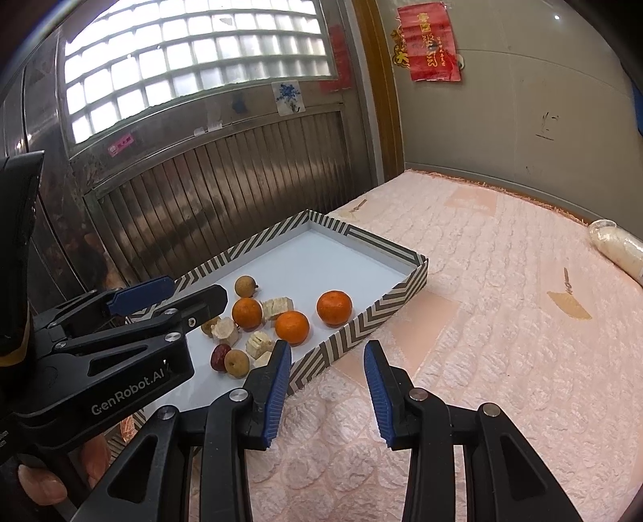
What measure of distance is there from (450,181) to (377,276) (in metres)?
0.405

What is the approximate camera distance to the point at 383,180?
28.57 inches

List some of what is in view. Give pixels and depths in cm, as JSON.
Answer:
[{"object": "quilted pink mattress", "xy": [502, 341], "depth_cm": 18.4}]

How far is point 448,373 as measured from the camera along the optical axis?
0.177 meters

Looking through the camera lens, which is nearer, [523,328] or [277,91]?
[523,328]

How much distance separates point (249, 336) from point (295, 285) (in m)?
0.087

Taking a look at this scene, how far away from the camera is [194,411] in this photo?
0.070 meters

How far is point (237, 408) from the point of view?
0.069m

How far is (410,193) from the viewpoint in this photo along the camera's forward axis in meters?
0.474

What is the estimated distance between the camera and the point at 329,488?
127 millimetres

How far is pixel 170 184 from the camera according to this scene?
34.7 centimetres

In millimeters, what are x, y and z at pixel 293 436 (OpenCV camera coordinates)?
(-22, 116, 163)

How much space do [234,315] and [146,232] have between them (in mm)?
270

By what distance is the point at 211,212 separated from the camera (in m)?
0.428

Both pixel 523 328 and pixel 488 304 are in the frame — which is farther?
pixel 488 304

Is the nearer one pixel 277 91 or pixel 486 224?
pixel 486 224

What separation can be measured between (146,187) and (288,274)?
0.972 ft

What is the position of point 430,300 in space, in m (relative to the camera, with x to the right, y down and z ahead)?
(0.113, 0.015, 0.244)
